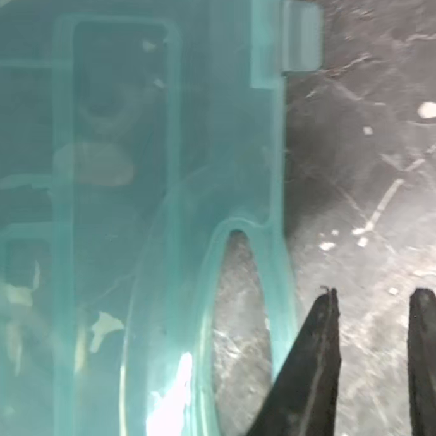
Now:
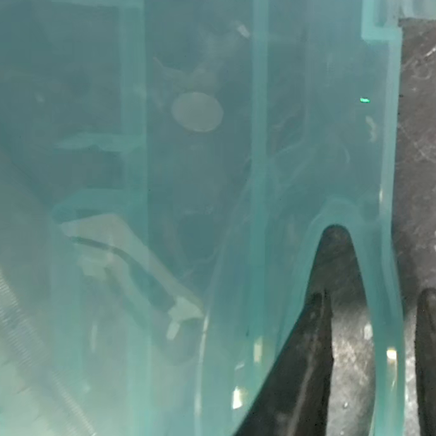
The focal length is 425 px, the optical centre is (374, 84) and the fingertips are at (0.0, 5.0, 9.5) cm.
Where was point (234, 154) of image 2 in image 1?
[151, 183]
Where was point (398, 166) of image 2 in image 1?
[287, 183]
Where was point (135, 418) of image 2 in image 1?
[60, 433]
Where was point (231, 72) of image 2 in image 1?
[149, 116]
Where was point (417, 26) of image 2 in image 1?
[298, 76]
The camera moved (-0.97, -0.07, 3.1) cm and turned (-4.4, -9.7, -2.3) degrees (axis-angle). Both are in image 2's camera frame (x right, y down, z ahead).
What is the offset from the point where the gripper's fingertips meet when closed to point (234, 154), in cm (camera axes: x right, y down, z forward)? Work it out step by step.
Same point in image 1: (151, 183)
Lens distortion: small, but non-square pixels can throw off triangulation
Estimated depth ≈ 9.5 cm
Right of the camera = (x - centre x) · depth / focal length = (234 - 374) · 9.5 / 425 = -3.1 cm
Down from the camera = (y - centre y) · depth / focal length = (154 - 84) · 9.5 / 425 = 1.6 cm
From the fingertips = (right, down, depth) - fingertips = (-3.1, 1.6, 9.5) - (0.0, 5.0, 9.5) = (-3.1, -3.4, 0.0) cm
Between the fingers? no
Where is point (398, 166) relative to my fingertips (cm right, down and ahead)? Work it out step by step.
Same point in image 1: (287, 183)
Lens distortion: small
Corrected for the turn = (287, 183) rotated by (4.4, 9.7, 2.3) degrees = (358, 145)
Disparity in x = 358 - 398 = -40 px
Pixels from centre = 358 - 374 = -16 px
Depth = (focal length · move right - pixels from centre · move ahead) / disparity = (425 · (-0.97) - (-16) · 3.1) / (-40) = (-412.25 - (-49.6)) / (-40) = -362.65 / (-40) = 9.1 cm
Right of the camera = (x - centre x) · depth / focal length = (398 - 374) · 9.1 / 425 = 0.5 cm
Down from the camera = (y - centre y) · depth / focal length = (166 - 84) · 9.1 / 425 = 1.8 cm
From the fingertips = (right, down, depth) - fingertips = (0.5, 1.8, 9.1) - (0.0, 5.0, 9.5) = (0.5, -3.2, -0.4) cm
Between the fingers? no
